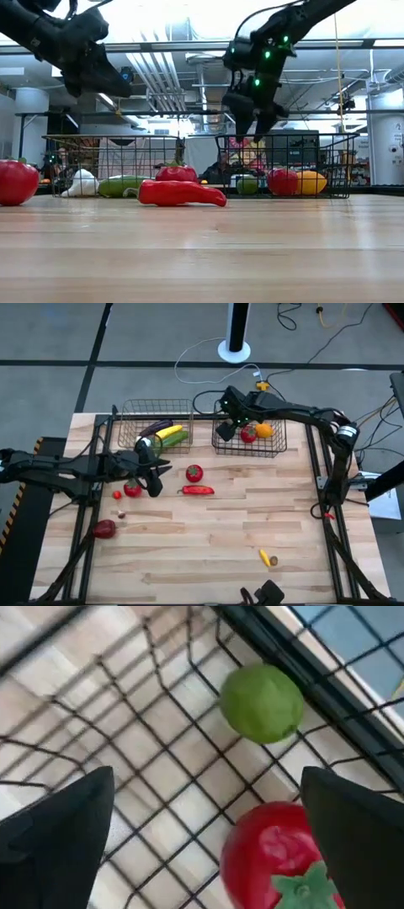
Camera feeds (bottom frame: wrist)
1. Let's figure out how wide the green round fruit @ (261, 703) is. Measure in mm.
approximately 51mm
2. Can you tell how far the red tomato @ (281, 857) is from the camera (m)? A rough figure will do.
approximately 0.17m
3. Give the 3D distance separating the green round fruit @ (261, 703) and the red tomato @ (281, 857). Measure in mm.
approximately 82mm
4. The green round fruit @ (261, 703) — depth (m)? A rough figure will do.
approximately 0.19m
